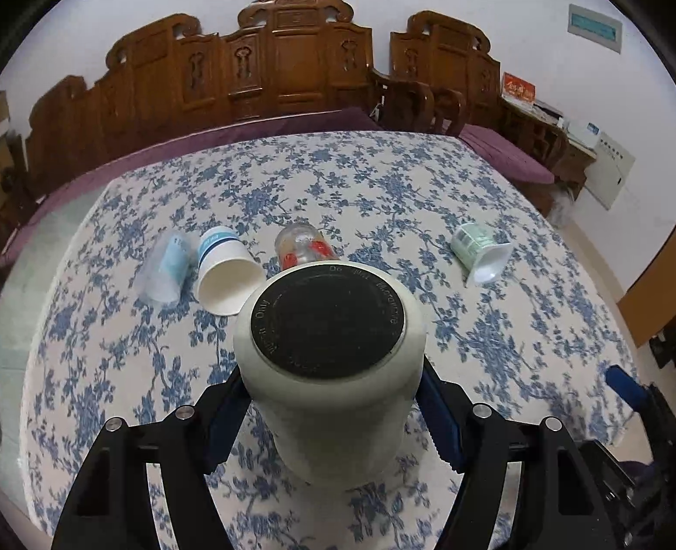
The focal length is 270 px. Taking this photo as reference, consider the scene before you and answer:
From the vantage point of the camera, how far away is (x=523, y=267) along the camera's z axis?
33.3cm

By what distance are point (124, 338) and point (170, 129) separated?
46.90 inches

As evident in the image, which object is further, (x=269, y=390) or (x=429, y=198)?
(x=429, y=198)

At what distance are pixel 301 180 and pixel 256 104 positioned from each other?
2.920 ft

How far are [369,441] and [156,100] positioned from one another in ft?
4.812

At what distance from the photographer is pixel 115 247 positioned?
329 millimetres

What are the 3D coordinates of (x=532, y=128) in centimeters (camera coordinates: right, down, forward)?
(100.7, -77.7, 95.4)

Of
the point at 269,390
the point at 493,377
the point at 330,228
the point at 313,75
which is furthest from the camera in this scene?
the point at 313,75

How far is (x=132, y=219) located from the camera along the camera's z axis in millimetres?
378

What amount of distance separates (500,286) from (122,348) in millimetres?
475

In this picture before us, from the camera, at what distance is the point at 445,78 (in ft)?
3.449

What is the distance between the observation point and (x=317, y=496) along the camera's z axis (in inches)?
6.21

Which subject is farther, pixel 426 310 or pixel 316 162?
pixel 316 162

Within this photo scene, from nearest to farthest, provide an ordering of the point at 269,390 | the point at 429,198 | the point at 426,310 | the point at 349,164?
the point at 269,390 → the point at 426,310 → the point at 429,198 → the point at 349,164

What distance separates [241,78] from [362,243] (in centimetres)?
113.2

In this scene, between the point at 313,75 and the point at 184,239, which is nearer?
the point at 184,239

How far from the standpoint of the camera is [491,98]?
1.113 m

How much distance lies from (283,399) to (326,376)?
0.016 metres

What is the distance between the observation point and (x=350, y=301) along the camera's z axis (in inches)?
3.70

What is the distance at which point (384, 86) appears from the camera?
0.885 metres

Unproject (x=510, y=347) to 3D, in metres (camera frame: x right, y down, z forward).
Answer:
(0.196, 0.079, 0.249)

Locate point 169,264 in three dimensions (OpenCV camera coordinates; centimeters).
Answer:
(-18.3, -1.4, 24.9)

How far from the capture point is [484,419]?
6.7 centimetres
